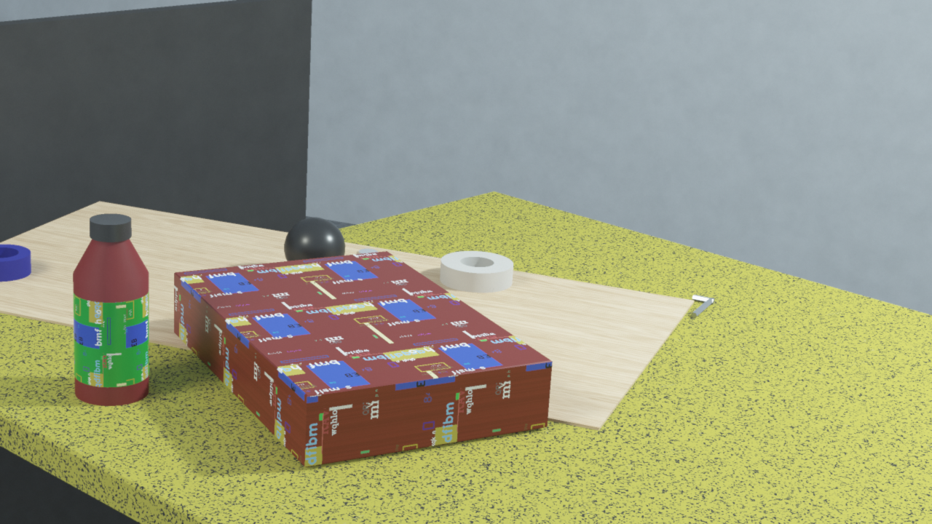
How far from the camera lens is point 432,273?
151.6cm

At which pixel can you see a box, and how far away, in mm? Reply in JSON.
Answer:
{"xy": [359, 356], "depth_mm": 1149}

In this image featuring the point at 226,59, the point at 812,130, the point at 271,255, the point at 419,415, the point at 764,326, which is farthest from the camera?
the point at 812,130

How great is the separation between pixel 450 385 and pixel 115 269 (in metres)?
0.257

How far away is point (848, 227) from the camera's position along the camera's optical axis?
359.2cm

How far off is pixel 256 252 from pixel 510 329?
30.1cm

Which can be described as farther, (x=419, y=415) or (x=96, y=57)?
(x=96, y=57)

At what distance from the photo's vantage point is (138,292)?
1.162 m

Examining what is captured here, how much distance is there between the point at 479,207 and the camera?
1759 millimetres

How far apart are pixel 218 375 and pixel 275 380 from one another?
12.4cm

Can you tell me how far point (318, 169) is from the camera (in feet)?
13.266

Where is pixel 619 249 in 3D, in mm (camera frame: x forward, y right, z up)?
(1633, 157, 12)

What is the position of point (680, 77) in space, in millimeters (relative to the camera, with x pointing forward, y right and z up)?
(3641, 491, 422)

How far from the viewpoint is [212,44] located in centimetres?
187.9

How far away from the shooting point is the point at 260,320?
120.8 cm

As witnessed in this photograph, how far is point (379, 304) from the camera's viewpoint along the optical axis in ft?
4.132

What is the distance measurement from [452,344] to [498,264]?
0.317 m

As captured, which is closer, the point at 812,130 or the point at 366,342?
the point at 366,342
